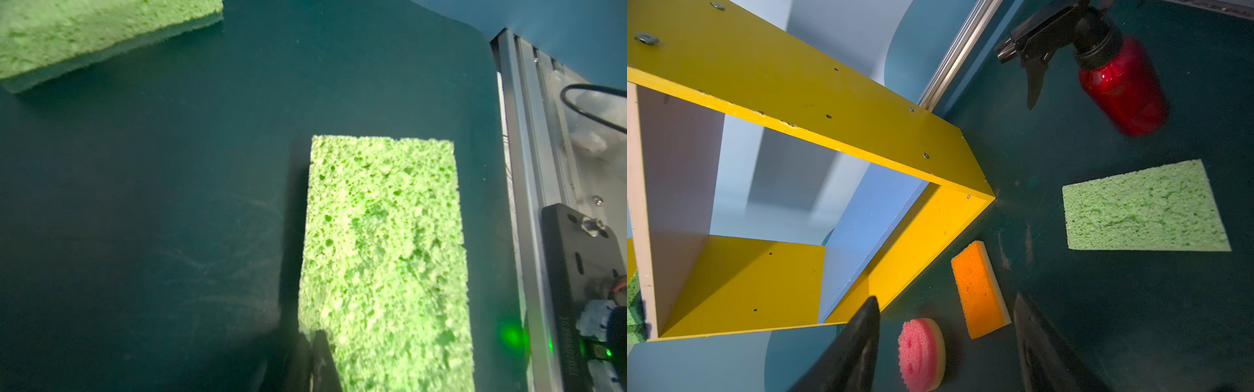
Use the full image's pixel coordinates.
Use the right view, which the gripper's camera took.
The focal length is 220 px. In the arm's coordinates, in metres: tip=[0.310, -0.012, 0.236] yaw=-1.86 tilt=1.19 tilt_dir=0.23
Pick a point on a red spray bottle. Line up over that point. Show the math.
Red spray bottle: pixel (1119, 85)
Where the gripper would land: (1117, 300)
Offset right in the picture ≈ 0.076 m
Offset up in the picture ≈ 0.154 m
Picture right, in the arm's axes = (cos(yaw), sin(yaw)) = (cos(-1.86), sin(-1.86)) = (-0.285, -0.958)
Picture up, in the arm's axes = (-sin(yaw), cos(yaw)) = (0.958, -0.285)
Move = offset right × picture right + offset up × picture up = 0.076 × (-0.285, -0.958) + 0.154 × (0.958, -0.285) = (0.126, -0.117) m
Target = tip + move = (0.310, -0.012) + (0.126, -0.117) = (0.436, -0.129) m
Distance to move = √(0.126² + (-0.117)²) = 0.172 m
Lined up already (within 0.02 m)? 0.172 ≥ 0.02, so no
